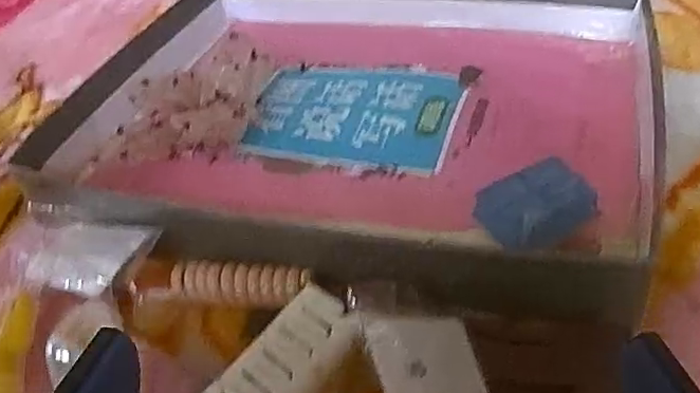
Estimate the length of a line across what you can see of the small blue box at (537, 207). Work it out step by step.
Actual size ≈ 4.5 cm
Edges: (488, 232), (587, 182)
Apparent size = √((587 − 488)² + (232 − 182)²) = 111 px
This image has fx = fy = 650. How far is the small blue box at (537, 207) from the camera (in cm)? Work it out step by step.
Distance = focal length × actual size / apparent size = 650 × 4.5 / 111 = 26.4 cm
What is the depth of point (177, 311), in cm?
26.2
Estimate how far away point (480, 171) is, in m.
0.304
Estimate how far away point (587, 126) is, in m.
0.321
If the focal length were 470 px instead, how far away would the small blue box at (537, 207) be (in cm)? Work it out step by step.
Distance = focal length × actual size / apparent size = 470 × 4.5 / 111 = 19.1 cm
